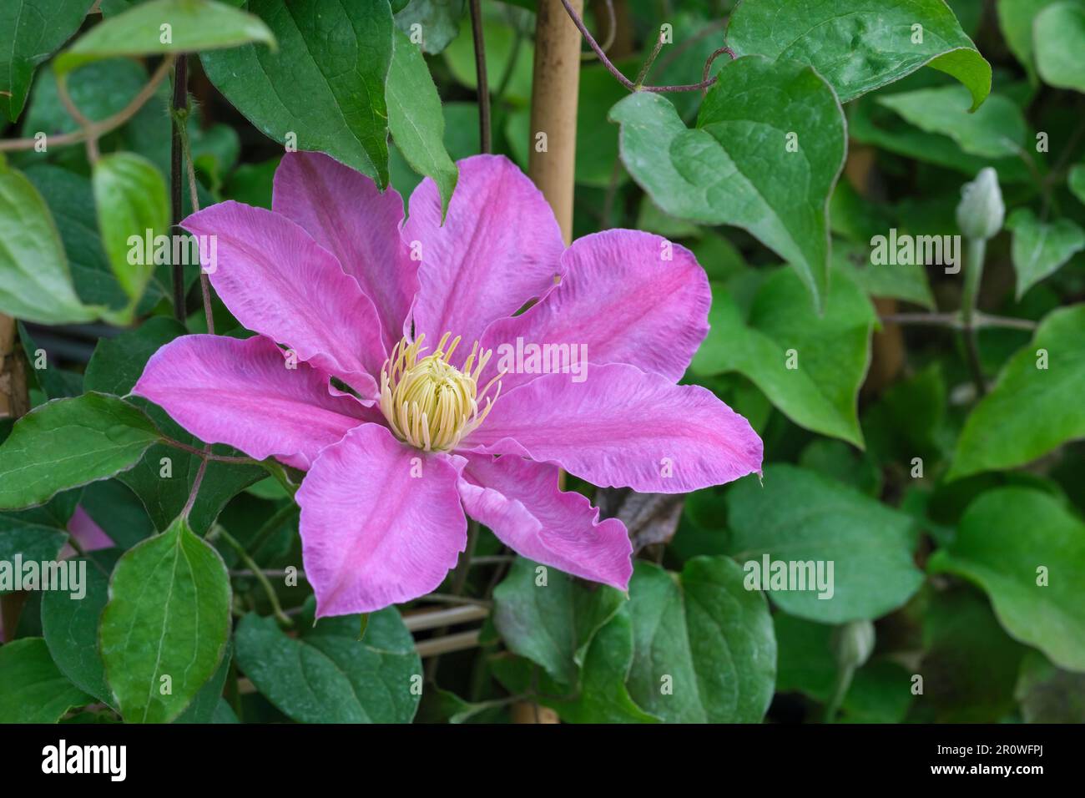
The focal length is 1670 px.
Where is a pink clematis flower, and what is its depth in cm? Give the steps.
Position in the image: (443, 387)
Opposite edges: (156, 353), (759, 440)
Span in pixels = √((759 - 156)² + (440 - 353)²) = 609 px
True span ≈ 14.1 cm
Distance from the camera = focal length · true span / span in pixels = 1670 · 14.1 / 609 = 38.7 cm
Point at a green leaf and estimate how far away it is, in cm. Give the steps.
Position in the image: (747, 159)
Opposite edges: (621, 102), (829, 195)
Span in pixels = √((829 - 621)² + (195 - 102)²) = 228 px
True span ≈ 4.7 cm
Distance from the camera = focal length · true span / span in pixels = 1670 · 4.7 / 228 = 34.4 cm
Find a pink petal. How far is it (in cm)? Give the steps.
Position in the image: (623, 431)
Opposite edges: (491, 416), (759, 446)
Span in pixels = √((759 - 491)² + (446 - 416)²) = 270 px
True span ≈ 6.2 cm
Distance from the camera = focal length · true span / span in pixels = 1670 · 6.2 / 270 = 38.3 cm
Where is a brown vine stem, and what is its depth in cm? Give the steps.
Position in the image: (176, 173)
Opposite edges: (178, 320), (183, 53)
Span in pixels = √((183 - 178)² + (320 - 53)²) = 267 px
True span ≈ 6.4 cm
Distance from the camera = focal length · true span / span in pixels = 1670 · 6.4 / 267 = 40.0 cm
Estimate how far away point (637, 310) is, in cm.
40.2
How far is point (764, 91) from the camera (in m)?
0.357
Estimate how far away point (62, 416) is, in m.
0.372
